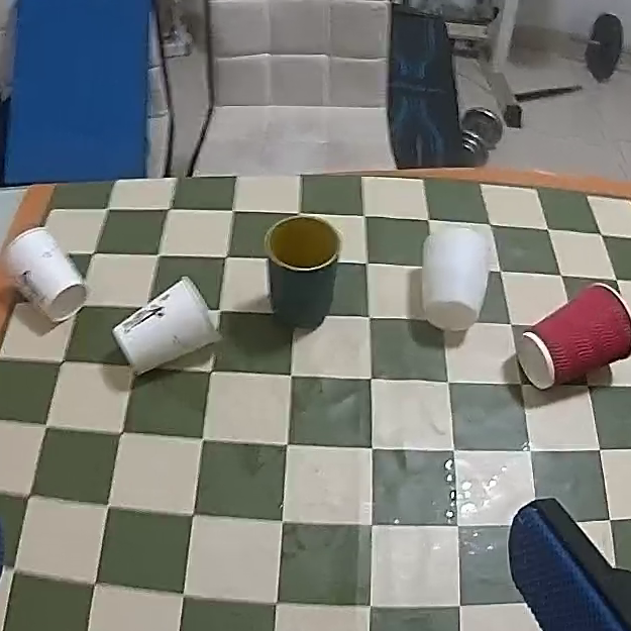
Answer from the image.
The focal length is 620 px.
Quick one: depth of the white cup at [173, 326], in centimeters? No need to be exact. 61 centimeters.
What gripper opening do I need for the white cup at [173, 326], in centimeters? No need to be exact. 6 centimeters.
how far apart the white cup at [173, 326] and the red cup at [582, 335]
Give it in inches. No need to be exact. 16 inches.
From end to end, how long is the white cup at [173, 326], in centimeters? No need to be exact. 10 centimeters.
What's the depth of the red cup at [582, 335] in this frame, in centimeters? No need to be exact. 58 centimeters.
